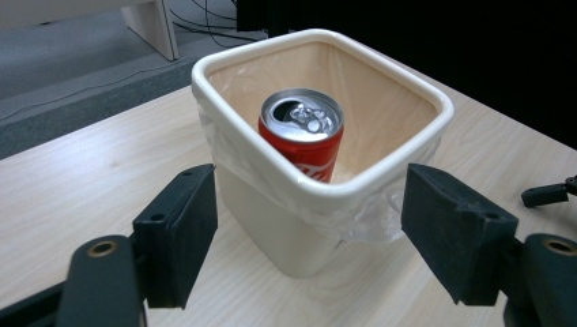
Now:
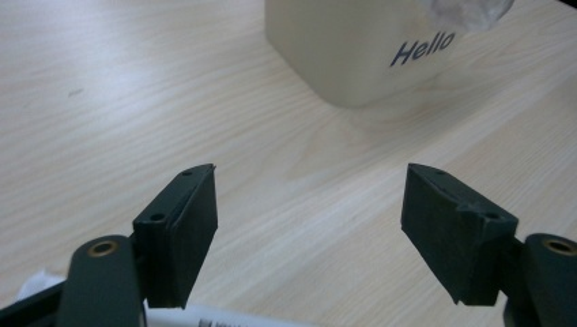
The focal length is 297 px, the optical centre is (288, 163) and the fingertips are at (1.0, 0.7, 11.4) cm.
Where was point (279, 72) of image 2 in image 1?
[239, 245]
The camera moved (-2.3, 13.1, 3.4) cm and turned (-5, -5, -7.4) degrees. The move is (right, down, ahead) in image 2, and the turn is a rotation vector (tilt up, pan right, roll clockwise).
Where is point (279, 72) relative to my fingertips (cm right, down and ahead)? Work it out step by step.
Match in image 1: (239, 245)
Lens distortion: small
Corrected for the turn = (239, 245) rotated by (5, 5, 7.4) degrees = (258, 212)
Shift in y = 212 − 72 = 140 px
Pixels from centre = 212 − 163 = 49 px
Depth = (focal length × move down − pixels from centre × move ahead) ÷ shift = (297 × 13.1 − 49 × 3.4) ÷ 140 = (3890.7 − 166.6) ÷ 140 = 3724.1 ÷ 140 = 26.6 cm
Right of the camera = (x − centre x) × depth ÷ focal length = (279 − 288) × 26.6 ÷ 297 = -0.8 cm
Down from the camera = (y − centre y) × depth ÷ focal length = (72 − 163) × 26.6 ÷ 297 = -8.2 cm
From the fingertips = (right, down, depth) − fingertips = (-0.8, -8.2, 26.6) − (1.0, 0.7, 11.4) = (-1.8, -8.9, 15.2) cm
Between the fingers? no
